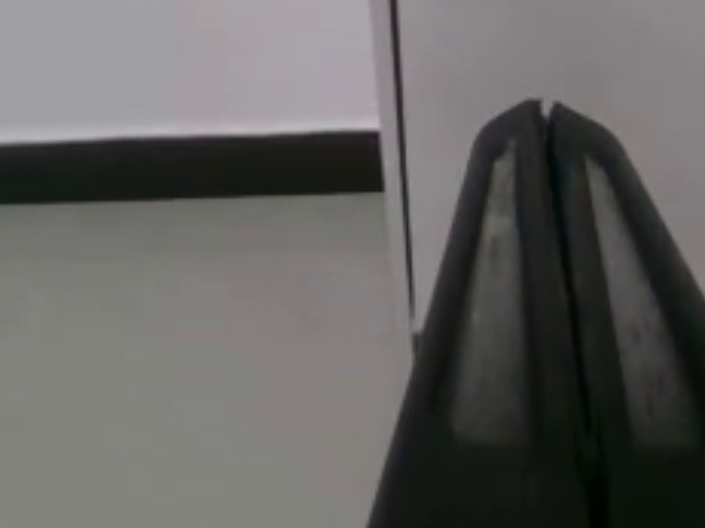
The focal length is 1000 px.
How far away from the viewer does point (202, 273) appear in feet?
3.04

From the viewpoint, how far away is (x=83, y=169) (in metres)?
0.95

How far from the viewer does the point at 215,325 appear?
0.89m

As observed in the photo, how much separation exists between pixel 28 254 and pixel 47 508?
253mm

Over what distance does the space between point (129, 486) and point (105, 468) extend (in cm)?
2.7

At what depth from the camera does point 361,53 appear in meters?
0.85

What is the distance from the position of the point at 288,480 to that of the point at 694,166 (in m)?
0.41

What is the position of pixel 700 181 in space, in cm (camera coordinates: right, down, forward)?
(20.6, -4.9, 57.3)

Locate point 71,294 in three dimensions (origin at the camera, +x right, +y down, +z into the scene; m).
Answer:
(-0.246, 0.025, 0.925)

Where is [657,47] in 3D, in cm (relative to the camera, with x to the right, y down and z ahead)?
(15.8, -11.2, 49.8)

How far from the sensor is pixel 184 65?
0.87 m

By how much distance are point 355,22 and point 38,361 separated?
391 millimetres

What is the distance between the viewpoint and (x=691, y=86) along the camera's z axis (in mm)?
518

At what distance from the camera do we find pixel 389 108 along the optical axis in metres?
0.51

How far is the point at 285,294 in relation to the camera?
35.70 inches

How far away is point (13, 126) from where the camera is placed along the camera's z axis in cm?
92.9

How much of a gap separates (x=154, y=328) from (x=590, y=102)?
0.50 meters
